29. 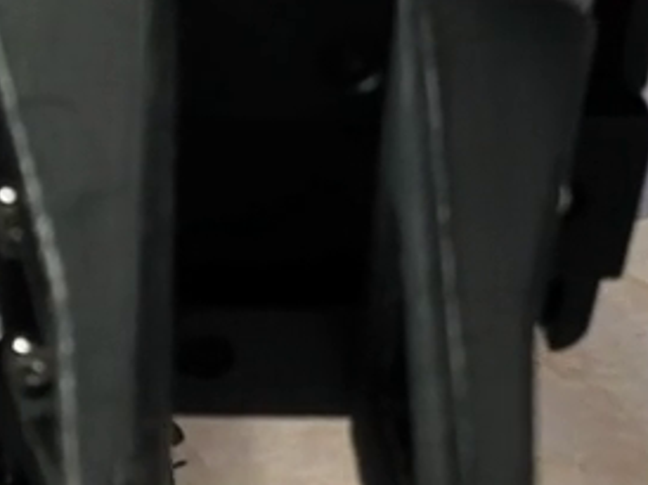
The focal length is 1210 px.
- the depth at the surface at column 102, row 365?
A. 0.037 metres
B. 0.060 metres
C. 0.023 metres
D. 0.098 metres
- D
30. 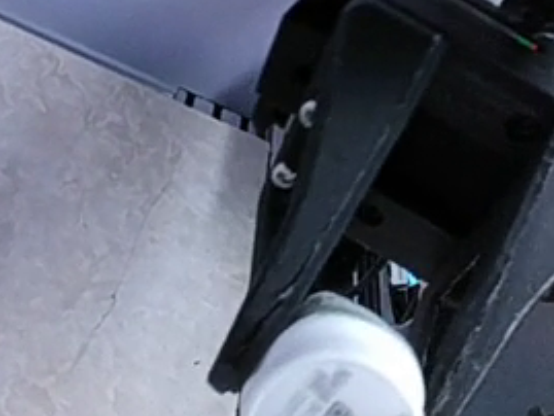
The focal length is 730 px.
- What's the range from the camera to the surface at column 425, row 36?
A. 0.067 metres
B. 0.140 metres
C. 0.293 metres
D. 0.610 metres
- B
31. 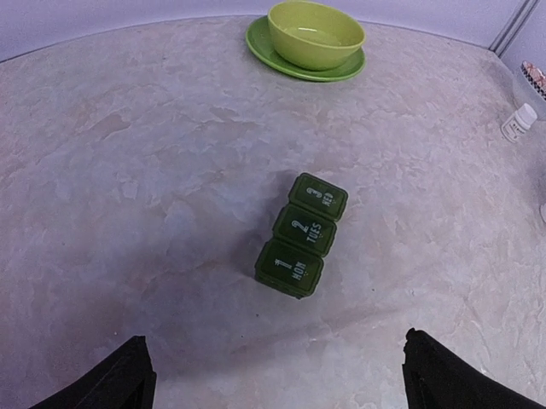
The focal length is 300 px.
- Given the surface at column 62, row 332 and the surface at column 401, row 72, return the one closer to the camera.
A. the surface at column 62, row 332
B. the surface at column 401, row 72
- A
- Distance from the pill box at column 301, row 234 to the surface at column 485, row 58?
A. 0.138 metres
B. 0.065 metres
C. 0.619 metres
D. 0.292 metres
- C
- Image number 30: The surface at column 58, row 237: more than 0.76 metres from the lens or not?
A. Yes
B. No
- B
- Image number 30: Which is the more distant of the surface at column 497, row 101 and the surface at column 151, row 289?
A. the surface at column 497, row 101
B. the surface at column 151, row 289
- B
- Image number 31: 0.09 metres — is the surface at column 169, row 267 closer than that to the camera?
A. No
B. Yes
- A
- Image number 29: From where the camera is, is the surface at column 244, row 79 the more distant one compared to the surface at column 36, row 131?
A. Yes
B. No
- A
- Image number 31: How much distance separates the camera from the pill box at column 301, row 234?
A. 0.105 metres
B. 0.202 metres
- B
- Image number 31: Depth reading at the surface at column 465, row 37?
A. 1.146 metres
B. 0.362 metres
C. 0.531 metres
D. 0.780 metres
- C
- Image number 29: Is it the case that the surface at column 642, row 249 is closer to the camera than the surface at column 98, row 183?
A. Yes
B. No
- B
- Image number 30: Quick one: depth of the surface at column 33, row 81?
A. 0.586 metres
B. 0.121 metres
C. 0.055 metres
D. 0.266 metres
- A
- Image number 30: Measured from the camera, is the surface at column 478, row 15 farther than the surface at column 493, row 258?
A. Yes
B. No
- A
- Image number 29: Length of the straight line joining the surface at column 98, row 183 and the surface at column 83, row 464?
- 0.028 metres.
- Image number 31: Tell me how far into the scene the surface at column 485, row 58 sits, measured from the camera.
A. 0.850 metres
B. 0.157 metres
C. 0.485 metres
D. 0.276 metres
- C
